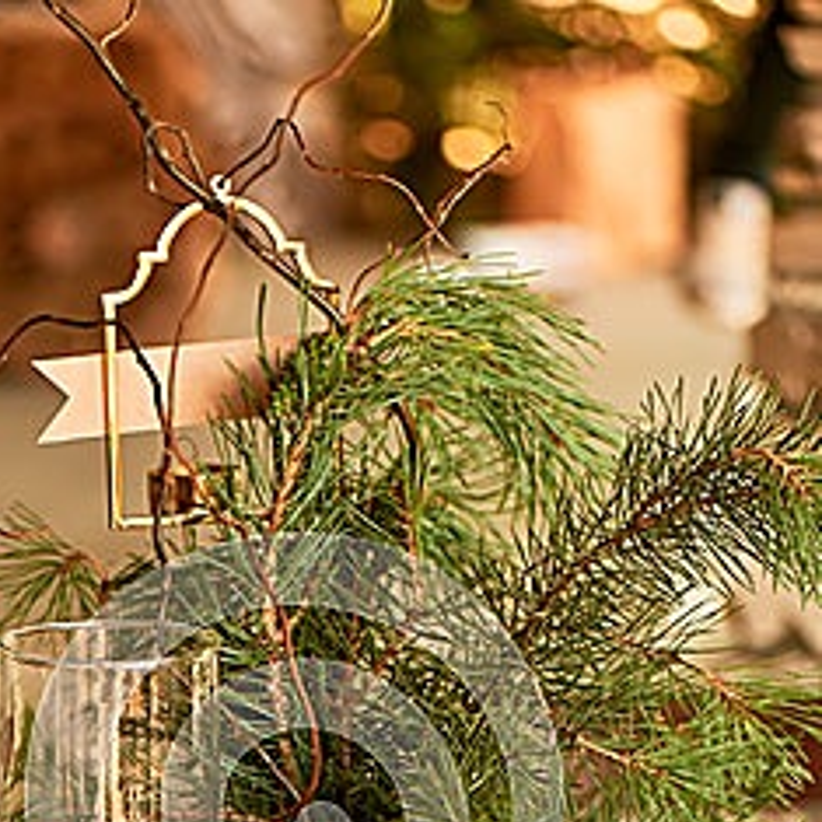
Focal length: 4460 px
The paper flag tag sits 6 ft from the camera.
